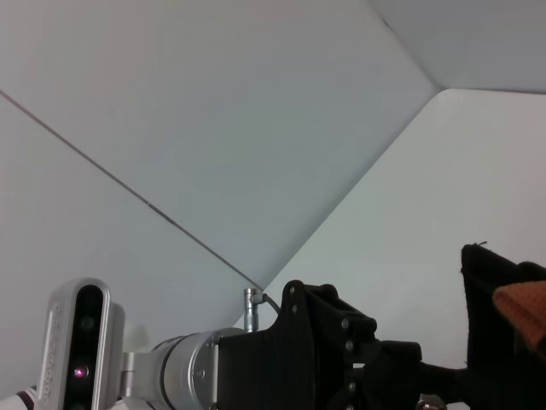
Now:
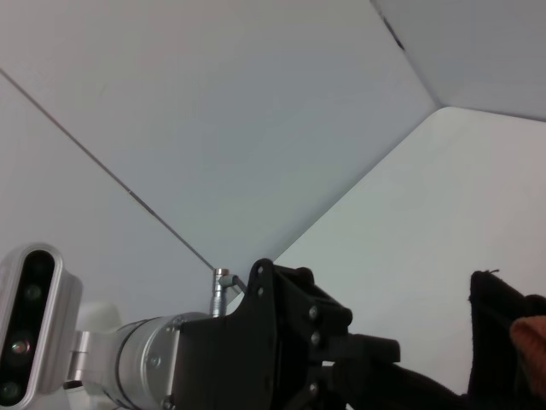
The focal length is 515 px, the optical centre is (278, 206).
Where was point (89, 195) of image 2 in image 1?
[110, 212]
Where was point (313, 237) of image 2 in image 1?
[328, 230]
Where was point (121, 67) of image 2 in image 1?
[128, 87]
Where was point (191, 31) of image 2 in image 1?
[190, 45]
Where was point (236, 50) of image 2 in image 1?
[235, 59]
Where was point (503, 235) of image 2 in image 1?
[510, 209]
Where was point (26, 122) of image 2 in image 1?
[44, 150]
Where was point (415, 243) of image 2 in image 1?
[426, 226]
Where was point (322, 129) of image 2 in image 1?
[326, 125]
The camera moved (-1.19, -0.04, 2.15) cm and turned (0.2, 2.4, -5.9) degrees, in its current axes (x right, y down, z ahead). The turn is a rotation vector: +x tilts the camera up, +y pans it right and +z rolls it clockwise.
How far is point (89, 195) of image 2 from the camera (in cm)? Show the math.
In image 1: (110, 212)
Lens distortion: small
With the camera's turn undone = (110, 212) rotated by (-0.2, -2.4, 5.9) degrees = (86, 195)
Shift in x = 86 - 89 = -3 px, too small to triangulate
Depth by eye ≈ 62.4 cm
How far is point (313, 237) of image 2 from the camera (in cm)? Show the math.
In image 1: (328, 230)
Lens distortion: small
With the camera's turn undone = (328, 230) rotated by (-0.2, -2.4, 5.9) degrees = (304, 236)
Shift in x = 304 - 313 = -9 px, too small to triangulate
Depth by eye ≈ 72.7 cm
